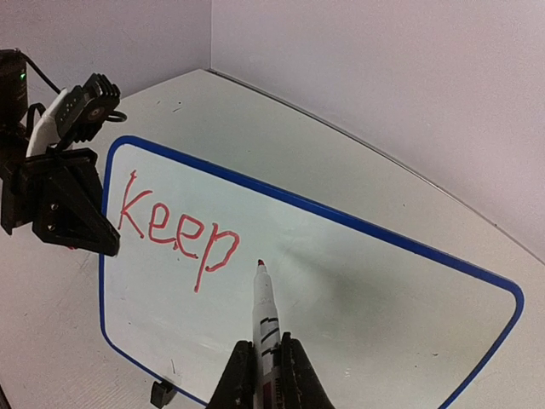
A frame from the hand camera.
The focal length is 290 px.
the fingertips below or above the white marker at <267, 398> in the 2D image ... above
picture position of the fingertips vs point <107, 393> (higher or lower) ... higher
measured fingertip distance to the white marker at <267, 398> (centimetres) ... 2.5
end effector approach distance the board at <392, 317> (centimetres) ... 4.6
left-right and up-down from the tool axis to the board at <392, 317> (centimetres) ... right: 7.2, down: 3.9
